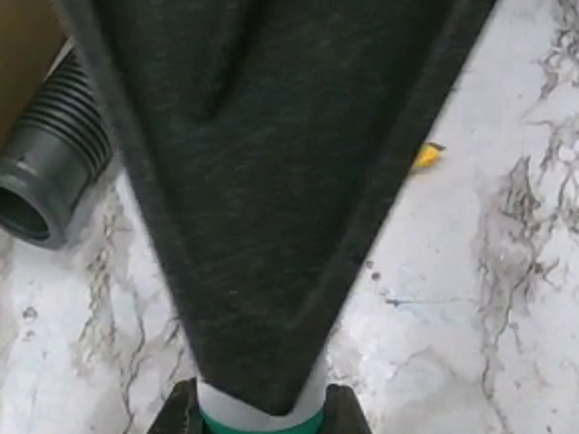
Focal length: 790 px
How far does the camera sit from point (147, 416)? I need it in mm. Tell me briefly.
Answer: About 354 mm.
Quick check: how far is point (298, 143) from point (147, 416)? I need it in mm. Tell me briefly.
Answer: About 289 mm, straight-line.
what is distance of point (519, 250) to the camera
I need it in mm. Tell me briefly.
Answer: Roughly 387 mm from the viewpoint.
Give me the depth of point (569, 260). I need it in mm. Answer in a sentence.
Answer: Its depth is about 383 mm.
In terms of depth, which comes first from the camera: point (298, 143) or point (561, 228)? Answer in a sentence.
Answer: It's point (298, 143).
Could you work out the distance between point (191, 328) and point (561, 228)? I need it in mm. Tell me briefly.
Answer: Around 331 mm.
